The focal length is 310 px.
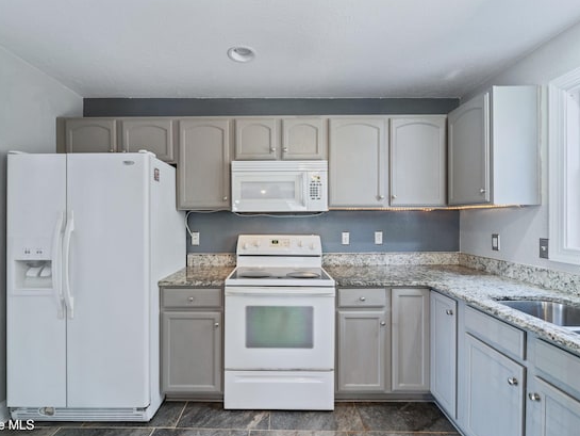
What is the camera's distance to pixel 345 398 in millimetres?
2199

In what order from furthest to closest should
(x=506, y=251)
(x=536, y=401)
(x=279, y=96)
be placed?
(x=279, y=96) → (x=506, y=251) → (x=536, y=401)

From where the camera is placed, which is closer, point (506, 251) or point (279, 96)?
point (506, 251)

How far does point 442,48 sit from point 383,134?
687 millimetres

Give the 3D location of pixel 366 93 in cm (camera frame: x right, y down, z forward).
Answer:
(65, -107, 270)

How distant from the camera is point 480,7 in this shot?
162 centimetres

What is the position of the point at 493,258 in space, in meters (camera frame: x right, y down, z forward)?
(1.53, 0.30, 2.41)

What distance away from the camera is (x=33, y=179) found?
1.84 m

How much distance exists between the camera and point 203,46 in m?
1.92

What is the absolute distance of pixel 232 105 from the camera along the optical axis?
2755 millimetres

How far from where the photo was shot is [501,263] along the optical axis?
2304 millimetres

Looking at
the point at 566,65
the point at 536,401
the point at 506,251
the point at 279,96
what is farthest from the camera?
the point at 279,96

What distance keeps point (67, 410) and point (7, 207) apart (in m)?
1.32

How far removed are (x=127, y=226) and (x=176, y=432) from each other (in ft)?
4.24

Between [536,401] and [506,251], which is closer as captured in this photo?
[536,401]

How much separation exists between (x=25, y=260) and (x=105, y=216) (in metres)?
0.57

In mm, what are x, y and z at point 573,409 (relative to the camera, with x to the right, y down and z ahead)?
(998, 677, 1141)

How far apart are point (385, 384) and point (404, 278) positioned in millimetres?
733

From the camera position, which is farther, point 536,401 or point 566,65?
point 566,65

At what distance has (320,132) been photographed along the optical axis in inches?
98.3

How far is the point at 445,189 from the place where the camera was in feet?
8.32

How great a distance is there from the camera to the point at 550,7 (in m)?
1.64

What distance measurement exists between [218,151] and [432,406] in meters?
2.42
